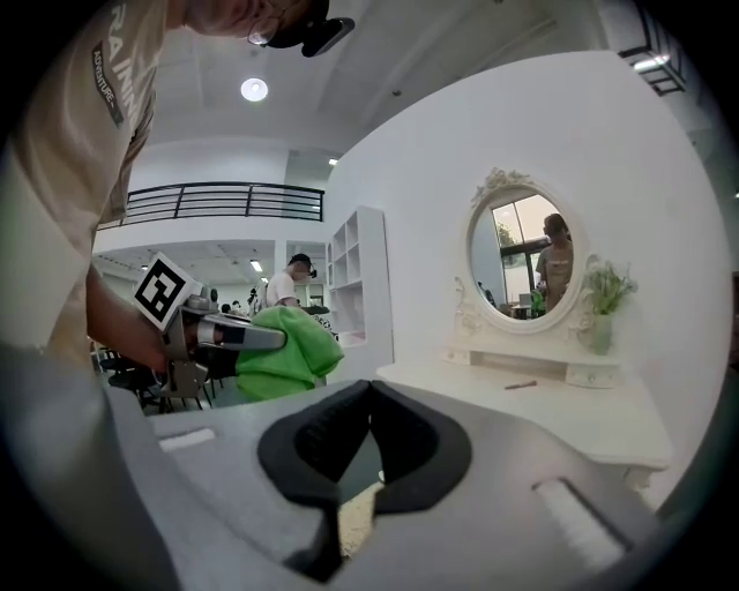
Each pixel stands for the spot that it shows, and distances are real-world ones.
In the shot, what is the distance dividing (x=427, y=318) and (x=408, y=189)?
0.98 meters

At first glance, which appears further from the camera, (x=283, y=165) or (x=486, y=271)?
(x=283, y=165)

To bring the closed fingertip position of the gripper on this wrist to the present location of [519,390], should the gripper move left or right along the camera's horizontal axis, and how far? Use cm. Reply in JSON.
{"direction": "right", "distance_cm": 48.3}

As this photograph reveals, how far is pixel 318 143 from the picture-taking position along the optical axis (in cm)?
333.4

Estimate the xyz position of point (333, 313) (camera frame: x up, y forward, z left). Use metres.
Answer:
(-0.240, 2.137, 0.471)

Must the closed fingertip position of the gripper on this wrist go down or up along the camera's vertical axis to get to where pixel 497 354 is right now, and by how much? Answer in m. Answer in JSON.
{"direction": "down", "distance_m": 0.210}

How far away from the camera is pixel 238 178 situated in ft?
8.86

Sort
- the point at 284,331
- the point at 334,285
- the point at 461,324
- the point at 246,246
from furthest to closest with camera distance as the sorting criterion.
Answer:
the point at 246,246 → the point at 334,285 → the point at 461,324 → the point at 284,331

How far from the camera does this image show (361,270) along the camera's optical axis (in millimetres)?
1416

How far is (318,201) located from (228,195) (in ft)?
6.18

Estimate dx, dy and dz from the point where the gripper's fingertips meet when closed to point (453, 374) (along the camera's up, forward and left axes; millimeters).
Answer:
(-279, 536, -347)

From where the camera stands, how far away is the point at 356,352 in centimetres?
132.8

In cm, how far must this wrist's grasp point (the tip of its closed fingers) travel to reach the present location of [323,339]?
13.7

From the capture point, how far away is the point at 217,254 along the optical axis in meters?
3.17

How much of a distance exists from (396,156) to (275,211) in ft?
9.22

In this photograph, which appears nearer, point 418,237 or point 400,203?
point 418,237

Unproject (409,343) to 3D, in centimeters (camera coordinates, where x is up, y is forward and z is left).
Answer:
(-37.4, 127.6, -29.2)

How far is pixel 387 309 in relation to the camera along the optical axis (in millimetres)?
1489

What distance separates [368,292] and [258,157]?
4247mm

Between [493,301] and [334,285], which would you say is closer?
[493,301]

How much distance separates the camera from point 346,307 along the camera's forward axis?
2069 mm

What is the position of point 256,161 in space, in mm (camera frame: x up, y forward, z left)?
(2969, 2898, 2533)

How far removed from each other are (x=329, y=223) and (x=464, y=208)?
2.66 metres

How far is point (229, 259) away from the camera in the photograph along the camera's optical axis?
11.527 feet

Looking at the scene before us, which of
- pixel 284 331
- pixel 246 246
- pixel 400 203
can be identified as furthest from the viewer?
pixel 246 246

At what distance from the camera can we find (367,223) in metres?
1.48

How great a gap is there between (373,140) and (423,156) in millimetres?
1050
